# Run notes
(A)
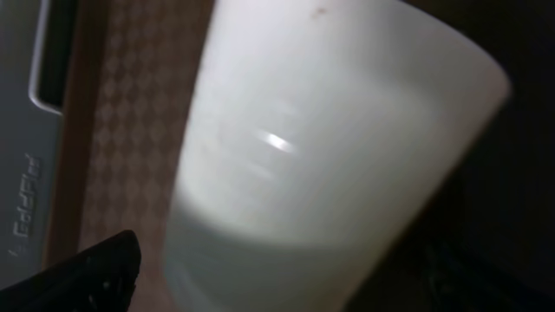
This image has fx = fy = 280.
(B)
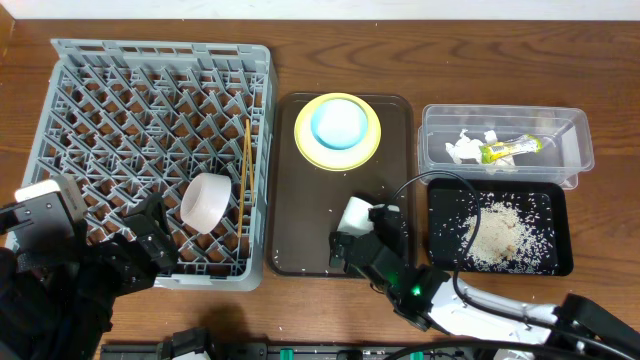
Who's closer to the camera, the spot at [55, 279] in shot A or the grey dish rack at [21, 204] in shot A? the spot at [55, 279] in shot A
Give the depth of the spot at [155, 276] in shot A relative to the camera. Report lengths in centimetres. around 15.3 centimetres
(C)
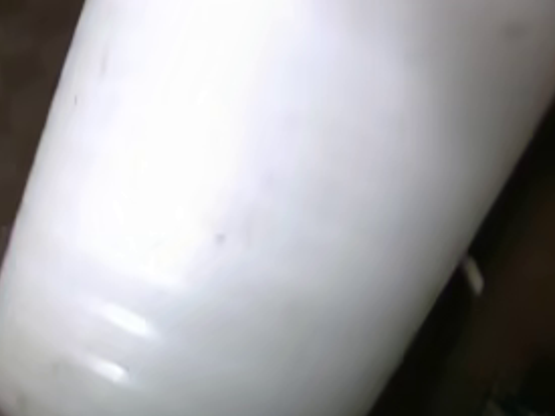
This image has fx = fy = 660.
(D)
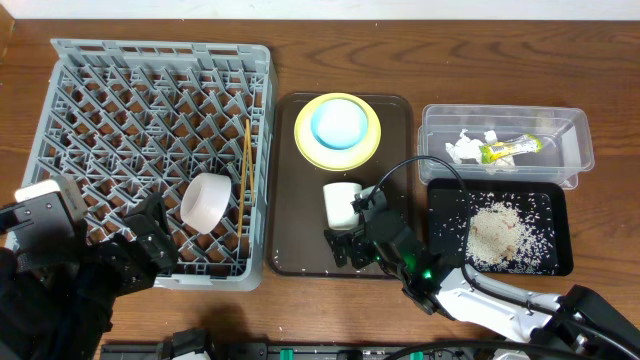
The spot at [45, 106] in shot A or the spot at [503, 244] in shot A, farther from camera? the spot at [45, 106] in shot A
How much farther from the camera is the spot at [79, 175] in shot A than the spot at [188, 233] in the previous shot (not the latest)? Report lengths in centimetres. 11.1 centimetres
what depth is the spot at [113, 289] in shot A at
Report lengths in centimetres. around 8.1 centimetres
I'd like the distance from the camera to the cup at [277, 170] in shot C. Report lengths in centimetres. around 8.1 centimetres
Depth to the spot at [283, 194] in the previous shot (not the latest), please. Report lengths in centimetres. around 8.1 centimetres
